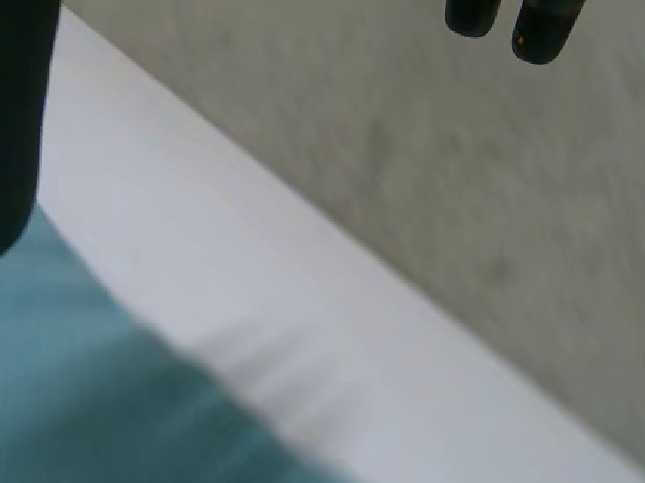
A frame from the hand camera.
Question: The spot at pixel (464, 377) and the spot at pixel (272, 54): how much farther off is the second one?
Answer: Close to 14.4 centimetres.

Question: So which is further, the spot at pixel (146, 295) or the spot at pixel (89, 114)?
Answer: The spot at pixel (89, 114) is farther.

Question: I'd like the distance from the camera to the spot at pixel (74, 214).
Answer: About 42.8 centimetres from the camera.

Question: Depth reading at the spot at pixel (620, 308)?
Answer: Close to 57.4 centimetres.

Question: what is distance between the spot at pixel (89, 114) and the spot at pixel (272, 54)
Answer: roughly 23.5 centimetres

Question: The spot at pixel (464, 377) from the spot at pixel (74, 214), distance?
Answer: They're about 35.9 centimetres apart.

